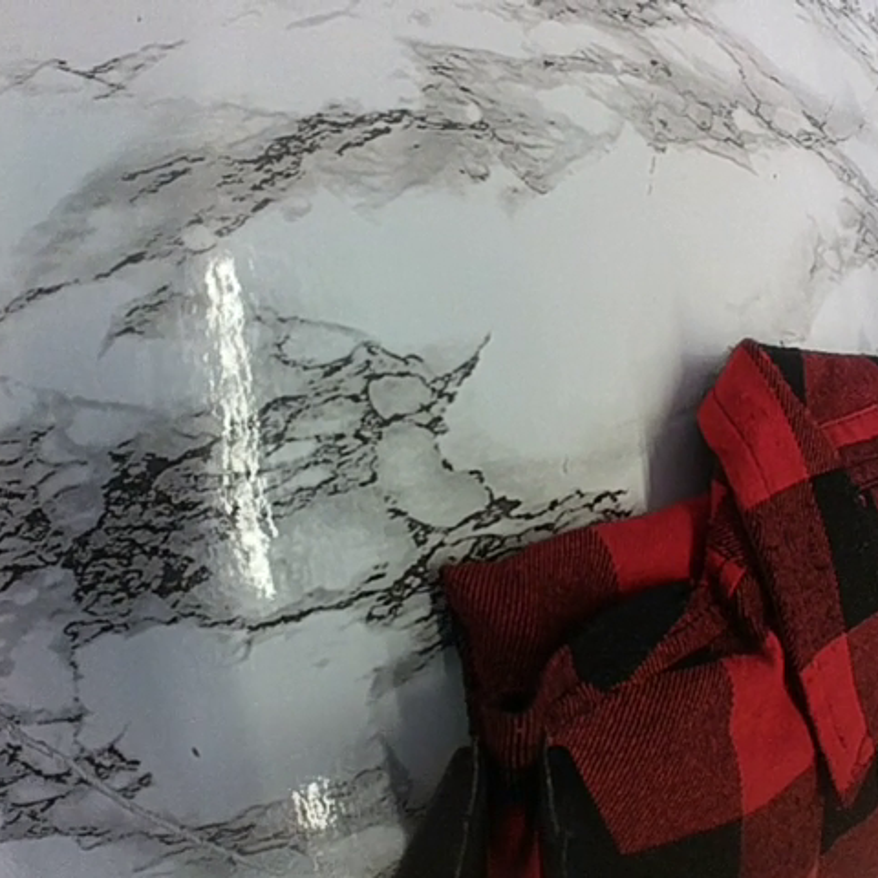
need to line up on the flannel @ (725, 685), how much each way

To line the gripper up with the flannel, it should move 4.1 cm right and 0.0 cm up.

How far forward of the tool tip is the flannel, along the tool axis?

The forward offset of the flannel from the gripper's fingertips along the approach axis is 1.8 cm.

